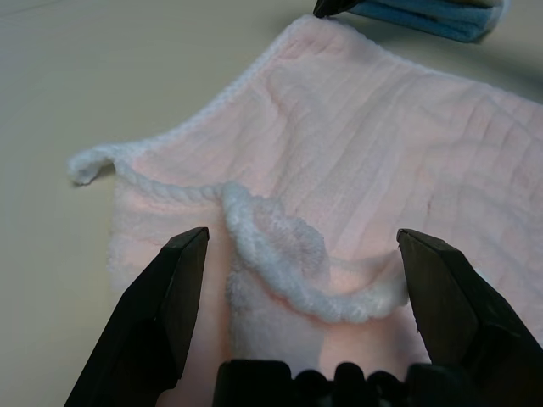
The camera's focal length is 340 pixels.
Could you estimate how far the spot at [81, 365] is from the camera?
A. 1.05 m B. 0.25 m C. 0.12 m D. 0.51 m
C. 0.12 m

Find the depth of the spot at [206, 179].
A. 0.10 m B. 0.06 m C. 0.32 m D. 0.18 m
D. 0.18 m

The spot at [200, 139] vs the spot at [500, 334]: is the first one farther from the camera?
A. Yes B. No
A. Yes

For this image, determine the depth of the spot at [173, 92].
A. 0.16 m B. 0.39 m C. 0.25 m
C. 0.25 m

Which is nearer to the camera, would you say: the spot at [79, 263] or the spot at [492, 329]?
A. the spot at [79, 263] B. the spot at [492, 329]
B. the spot at [492, 329]

